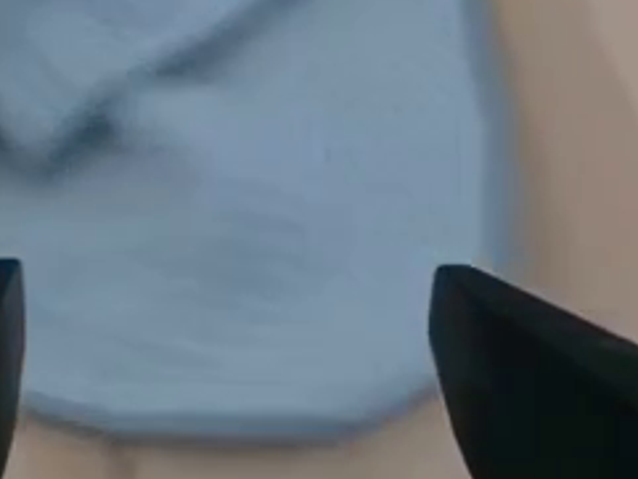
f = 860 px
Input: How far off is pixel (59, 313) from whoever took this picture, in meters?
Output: 0.222 meters
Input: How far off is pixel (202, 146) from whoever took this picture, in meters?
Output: 0.238 meters
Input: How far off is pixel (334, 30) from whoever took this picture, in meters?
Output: 0.255 meters
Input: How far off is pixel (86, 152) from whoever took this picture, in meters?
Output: 0.240 meters
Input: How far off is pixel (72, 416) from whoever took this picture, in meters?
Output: 0.212 meters
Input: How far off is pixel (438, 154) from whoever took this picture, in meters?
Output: 0.233 meters
